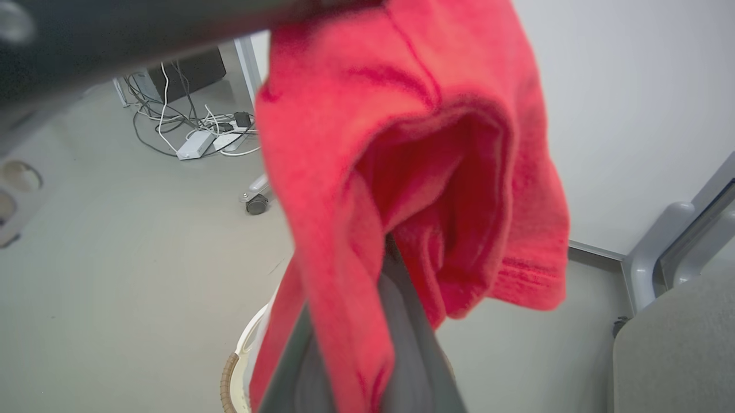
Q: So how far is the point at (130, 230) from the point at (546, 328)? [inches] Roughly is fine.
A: roughly 44 in
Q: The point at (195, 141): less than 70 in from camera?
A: yes
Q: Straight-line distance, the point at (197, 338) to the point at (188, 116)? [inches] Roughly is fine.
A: roughly 50 in
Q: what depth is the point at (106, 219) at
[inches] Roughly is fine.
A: roughly 34 in
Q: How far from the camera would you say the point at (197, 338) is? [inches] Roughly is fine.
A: roughly 22 in
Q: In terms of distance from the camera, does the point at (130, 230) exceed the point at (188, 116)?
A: no
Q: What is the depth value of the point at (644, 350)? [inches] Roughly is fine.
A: roughly 13 in
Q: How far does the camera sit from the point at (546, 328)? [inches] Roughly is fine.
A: roughly 22 in
